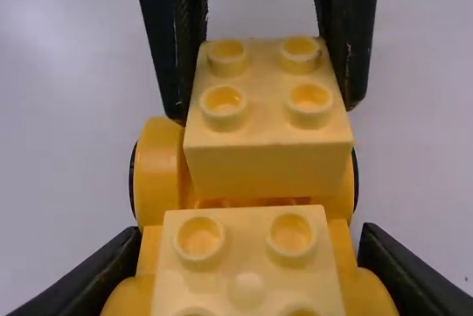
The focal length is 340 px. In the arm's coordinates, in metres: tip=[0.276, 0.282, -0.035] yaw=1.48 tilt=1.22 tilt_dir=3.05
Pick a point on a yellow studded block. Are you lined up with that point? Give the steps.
Yellow studded block: pixel (249, 256)
Where the gripper would land if it went straight down: (252, 245)
Error right in the image ≈ 0.000 m
Error up in the image ≈ -0.017 m
Image right, in the arm's axes = (cos(yaw), sin(yaw)) = (cos(1.48), sin(1.48)) = (0.091, 0.996)
Image up, in the arm's axes = (-sin(yaw), cos(yaw)) = (-0.996, 0.091)
Move = error right · image right + error up · image up = 0.000 · (0.091, 0.996) + (-0.017) · (-0.996, 0.091) = (0.017, -0.002) m
Target = tip + move = (0.276, 0.282) + (0.017, -0.002) = (0.293, 0.280) m
Length of the move = √(0.017² + (-0.002)²) = 0.017 m
Lined up (within 0.02 m)? 0.017 < 0.02, so yes
